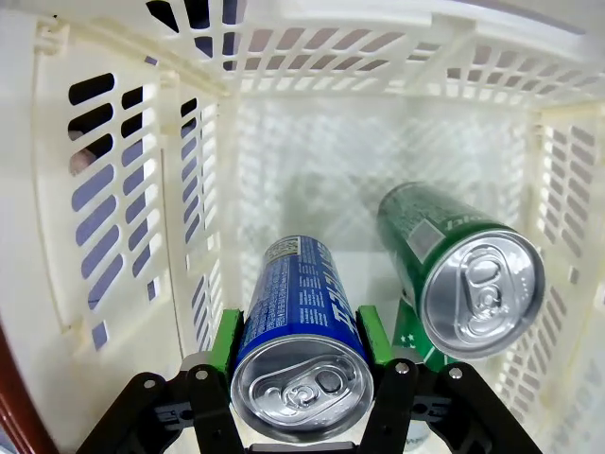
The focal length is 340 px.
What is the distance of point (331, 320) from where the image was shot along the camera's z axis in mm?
120

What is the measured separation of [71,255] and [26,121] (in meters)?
0.043

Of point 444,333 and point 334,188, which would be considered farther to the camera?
point 334,188

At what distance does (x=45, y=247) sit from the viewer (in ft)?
0.251

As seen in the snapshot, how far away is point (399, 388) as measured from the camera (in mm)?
92

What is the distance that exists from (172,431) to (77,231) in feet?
0.235

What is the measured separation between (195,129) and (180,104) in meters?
0.026

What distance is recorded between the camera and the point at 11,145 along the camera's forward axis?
0.060 meters

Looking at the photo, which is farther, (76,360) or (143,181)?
(143,181)

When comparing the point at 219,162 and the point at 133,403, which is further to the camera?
the point at 219,162

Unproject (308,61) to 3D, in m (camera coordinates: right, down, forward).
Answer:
(0.004, -0.083, 0.152)

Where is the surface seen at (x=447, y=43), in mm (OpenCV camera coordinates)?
(55, -71, 107)

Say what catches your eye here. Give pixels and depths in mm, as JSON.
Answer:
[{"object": "gripped can", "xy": [297, 284], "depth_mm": 144}, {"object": "green can", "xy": [416, 237], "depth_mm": 134}]

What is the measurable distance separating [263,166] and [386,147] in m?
0.086

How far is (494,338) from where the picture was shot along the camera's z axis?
0.113m

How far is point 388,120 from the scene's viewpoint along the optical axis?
22.0cm

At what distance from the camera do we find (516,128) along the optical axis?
8.23 inches

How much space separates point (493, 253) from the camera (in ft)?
0.348
